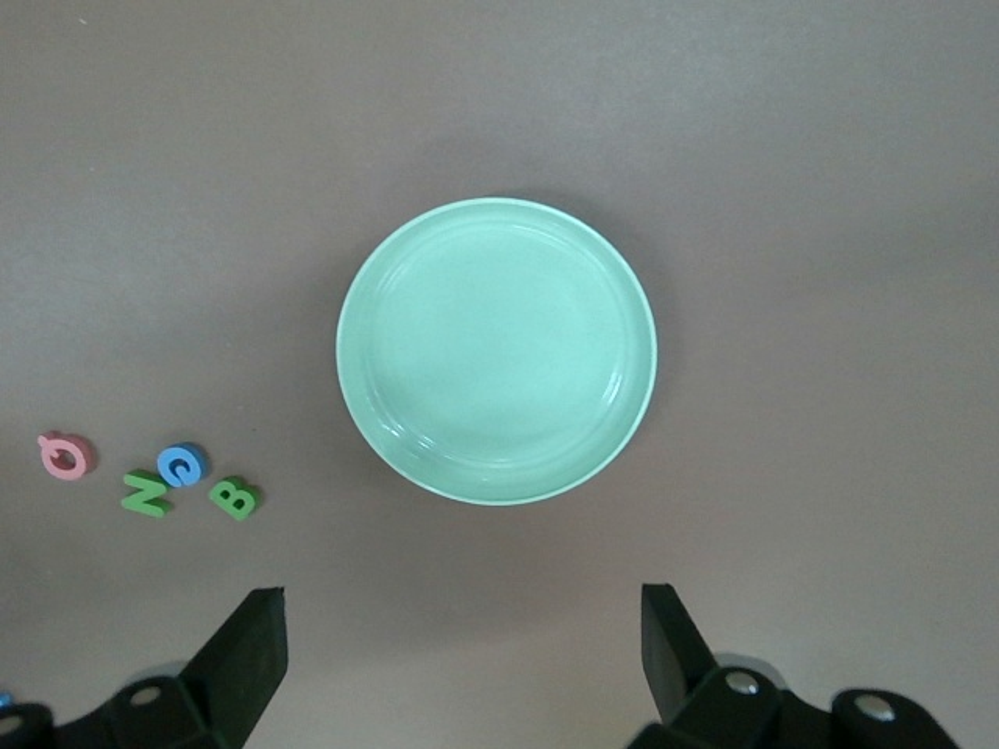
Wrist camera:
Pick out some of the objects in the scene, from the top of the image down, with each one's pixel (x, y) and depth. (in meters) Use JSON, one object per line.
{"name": "mint green plate", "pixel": [494, 351], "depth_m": 0.396}
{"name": "pink letter", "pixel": [66, 457], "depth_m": 0.439}
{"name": "blue letter", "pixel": [180, 464], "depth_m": 0.432}
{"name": "green letter", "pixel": [150, 487], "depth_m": 0.435}
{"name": "green letter", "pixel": [239, 500], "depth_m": 0.442}

